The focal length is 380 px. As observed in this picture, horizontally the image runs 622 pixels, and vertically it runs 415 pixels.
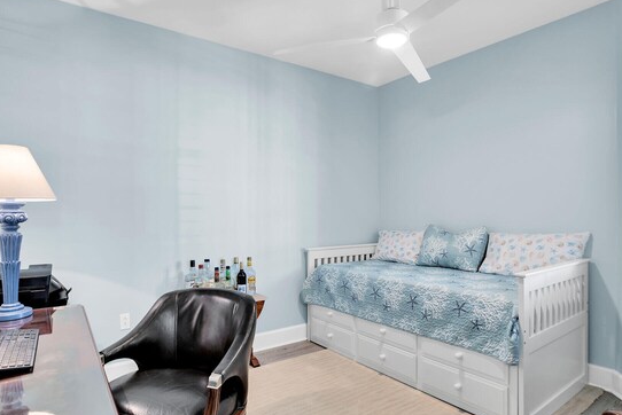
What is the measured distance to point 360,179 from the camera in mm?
4200

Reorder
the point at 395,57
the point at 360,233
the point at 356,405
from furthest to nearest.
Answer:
the point at 360,233 > the point at 395,57 > the point at 356,405

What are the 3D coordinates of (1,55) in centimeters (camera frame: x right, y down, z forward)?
(-193, -95, 234)

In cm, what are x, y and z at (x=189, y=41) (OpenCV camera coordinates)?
(-98, -134, 308)

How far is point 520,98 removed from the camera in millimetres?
3150

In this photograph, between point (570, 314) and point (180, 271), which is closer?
point (570, 314)

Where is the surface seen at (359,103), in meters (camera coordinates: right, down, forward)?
(0.53, -1.14, 4.21)

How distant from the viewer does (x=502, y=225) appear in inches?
128

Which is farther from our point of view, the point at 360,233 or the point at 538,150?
the point at 360,233

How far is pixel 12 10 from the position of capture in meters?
2.38

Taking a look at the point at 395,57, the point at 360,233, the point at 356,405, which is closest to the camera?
the point at 356,405

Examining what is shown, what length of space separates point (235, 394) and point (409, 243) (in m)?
2.53

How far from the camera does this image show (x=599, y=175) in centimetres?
269

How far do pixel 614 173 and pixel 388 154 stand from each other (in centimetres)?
207

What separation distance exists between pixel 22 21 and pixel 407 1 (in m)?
2.51

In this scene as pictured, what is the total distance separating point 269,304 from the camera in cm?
345

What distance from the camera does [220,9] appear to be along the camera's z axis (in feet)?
8.78

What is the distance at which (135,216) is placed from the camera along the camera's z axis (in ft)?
9.16

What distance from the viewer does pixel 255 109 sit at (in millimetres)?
3426

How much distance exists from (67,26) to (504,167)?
3476 millimetres

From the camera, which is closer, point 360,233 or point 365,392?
point 365,392

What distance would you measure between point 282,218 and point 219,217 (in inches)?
25.1

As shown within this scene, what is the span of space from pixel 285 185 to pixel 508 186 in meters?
1.94
